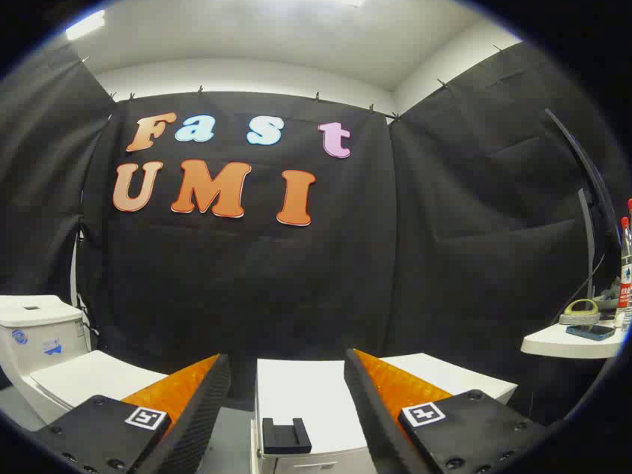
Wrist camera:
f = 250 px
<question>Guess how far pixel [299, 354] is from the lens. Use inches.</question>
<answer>The camera is 42.9 inches from pixel [299, 354].</answer>
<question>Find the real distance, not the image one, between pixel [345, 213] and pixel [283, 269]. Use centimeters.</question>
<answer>Straight line: 44.0 centimeters.</answer>
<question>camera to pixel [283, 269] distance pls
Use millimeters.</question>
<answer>About 1126 millimeters from the camera.</answer>
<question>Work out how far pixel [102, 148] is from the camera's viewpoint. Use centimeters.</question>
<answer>It's about 103.4 centimeters away.</answer>
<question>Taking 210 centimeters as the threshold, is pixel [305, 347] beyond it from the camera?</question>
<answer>No.</answer>
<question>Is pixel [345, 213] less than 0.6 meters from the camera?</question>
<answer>No.</answer>
